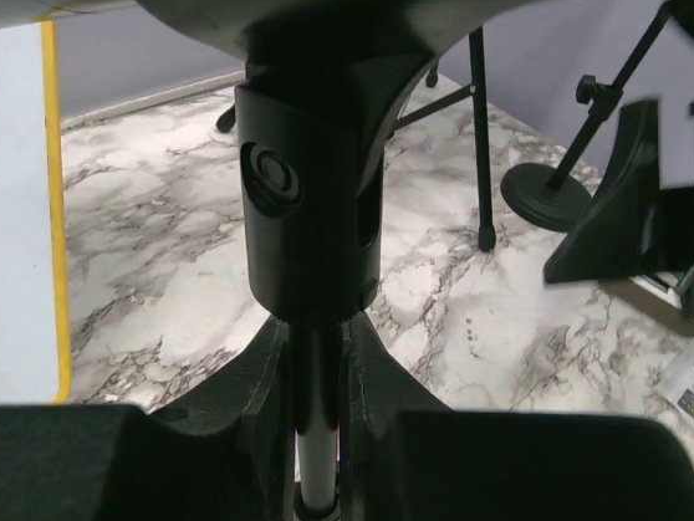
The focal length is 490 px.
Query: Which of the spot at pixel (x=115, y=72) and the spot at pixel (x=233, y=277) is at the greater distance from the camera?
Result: the spot at pixel (x=115, y=72)
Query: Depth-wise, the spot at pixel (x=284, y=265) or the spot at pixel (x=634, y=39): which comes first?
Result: the spot at pixel (x=284, y=265)
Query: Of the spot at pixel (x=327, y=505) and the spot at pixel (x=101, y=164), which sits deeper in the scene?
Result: the spot at pixel (x=101, y=164)
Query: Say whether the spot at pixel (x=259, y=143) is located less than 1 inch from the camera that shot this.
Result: no
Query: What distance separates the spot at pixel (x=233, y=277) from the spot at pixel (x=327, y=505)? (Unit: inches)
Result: 13.2 inches
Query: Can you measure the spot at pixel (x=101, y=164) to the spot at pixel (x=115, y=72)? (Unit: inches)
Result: 5.3 inches
